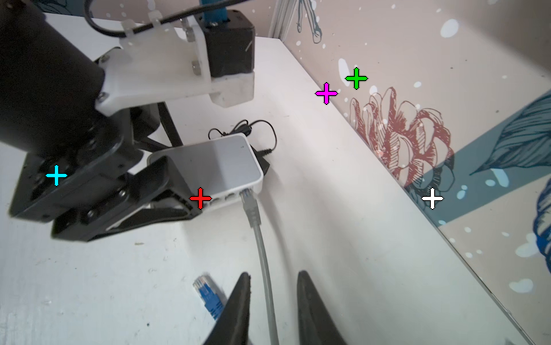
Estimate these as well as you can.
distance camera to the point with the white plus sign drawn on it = 15 inches
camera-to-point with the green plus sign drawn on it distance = 18 inches
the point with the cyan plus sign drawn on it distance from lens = 4 inches
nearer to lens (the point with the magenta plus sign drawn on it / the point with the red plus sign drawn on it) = The point with the red plus sign drawn on it
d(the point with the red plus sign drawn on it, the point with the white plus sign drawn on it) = 17 inches
